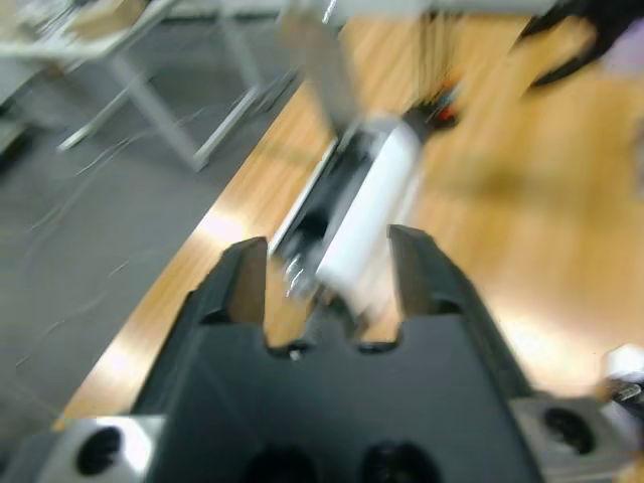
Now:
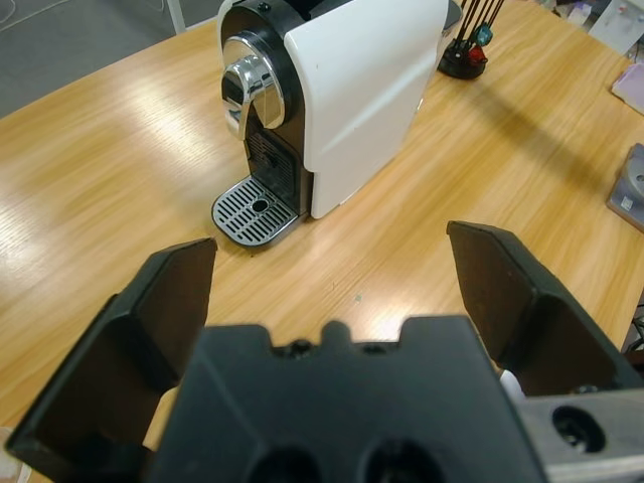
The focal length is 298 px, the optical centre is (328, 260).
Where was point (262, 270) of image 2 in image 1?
hidden
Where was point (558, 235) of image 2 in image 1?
[607, 247]
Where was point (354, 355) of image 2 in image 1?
on the gripper
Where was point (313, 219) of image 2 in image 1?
[374, 322]
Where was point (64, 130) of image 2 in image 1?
[169, 319]
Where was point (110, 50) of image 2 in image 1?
[152, 193]
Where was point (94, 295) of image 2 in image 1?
hidden
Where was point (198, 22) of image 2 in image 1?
[207, 138]
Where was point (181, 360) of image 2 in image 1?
on the gripper
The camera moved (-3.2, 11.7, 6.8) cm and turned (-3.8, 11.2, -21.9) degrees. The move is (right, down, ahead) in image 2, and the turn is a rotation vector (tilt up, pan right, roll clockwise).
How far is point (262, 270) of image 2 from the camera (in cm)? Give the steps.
Match in image 1: hidden, so can't triangulate
Depth ≈ 34.7 cm
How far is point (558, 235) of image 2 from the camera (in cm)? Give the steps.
Match in image 1: (607, 247)
Lens distortion: small
Without the rotation = (607, 247) rotated by (3.8, -11.2, 21.9) degrees = (504, 311)
Parallax in y = 311 - 235 = 76 px
Pixels from centre = 311 - 260 = 51 px
Depth = (focal length × move down - pixels from centre × move ahead) / parallax = (298 × 11.7 - 51 × 6.8) / 76 = (3486.6 - 346.8) / 76 = 3139.8 / 76 = 41.3 cm
